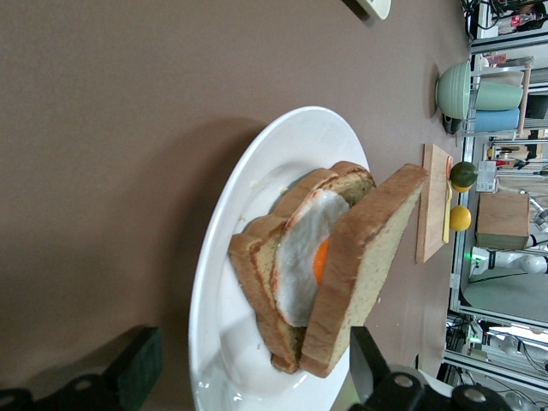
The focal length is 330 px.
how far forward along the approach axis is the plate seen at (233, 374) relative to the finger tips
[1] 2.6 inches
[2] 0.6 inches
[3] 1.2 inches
[2] 0.6 inches
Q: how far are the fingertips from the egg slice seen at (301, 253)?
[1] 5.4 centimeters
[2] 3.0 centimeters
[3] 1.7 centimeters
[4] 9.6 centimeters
[1] 5.4 centimeters
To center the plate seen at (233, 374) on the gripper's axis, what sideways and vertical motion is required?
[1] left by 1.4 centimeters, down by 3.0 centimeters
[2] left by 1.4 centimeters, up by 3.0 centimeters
[1] left by 1.4 centimeters, down by 3.0 centimeters
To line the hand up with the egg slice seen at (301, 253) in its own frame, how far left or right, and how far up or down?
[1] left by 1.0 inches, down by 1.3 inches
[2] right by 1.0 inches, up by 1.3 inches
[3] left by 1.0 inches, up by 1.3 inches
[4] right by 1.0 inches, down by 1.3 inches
[2] right by 1.0 inches, up by 1.3 inches
